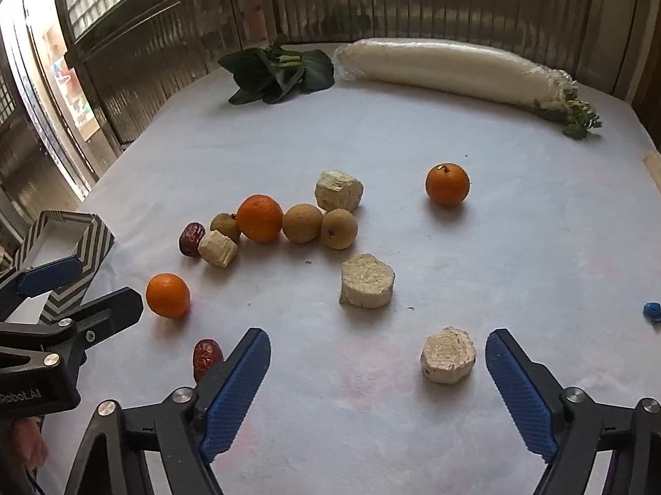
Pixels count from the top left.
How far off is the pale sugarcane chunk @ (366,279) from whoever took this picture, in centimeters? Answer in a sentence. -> The estimated depth of the pale sugarcane chunk @ (366,279) from the camera is 16.7 cm.
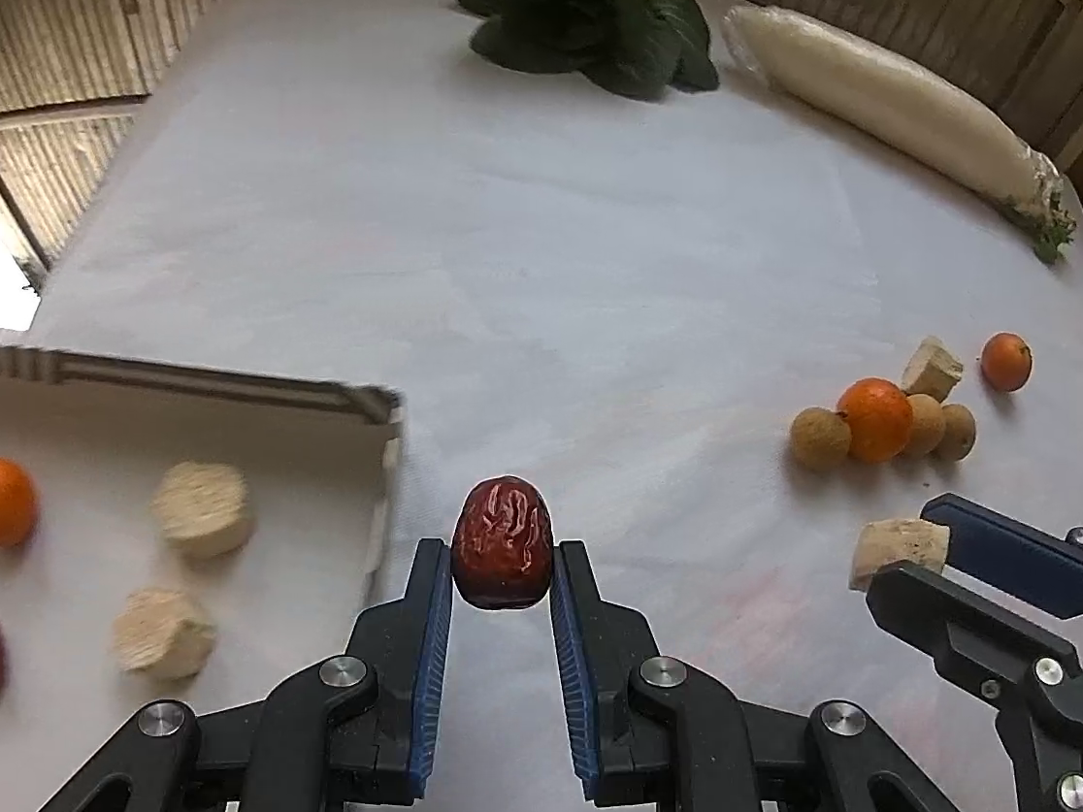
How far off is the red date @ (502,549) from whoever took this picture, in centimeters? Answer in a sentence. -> The estimated depth of the red date @ (502,549) from the camera is 11.4 cm.
